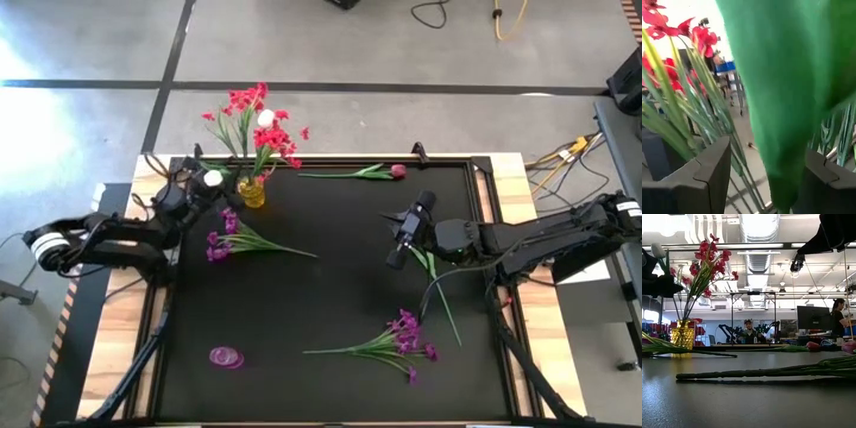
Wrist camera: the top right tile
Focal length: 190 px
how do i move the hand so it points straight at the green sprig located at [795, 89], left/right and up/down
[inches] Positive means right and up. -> (0.3, 1.6)
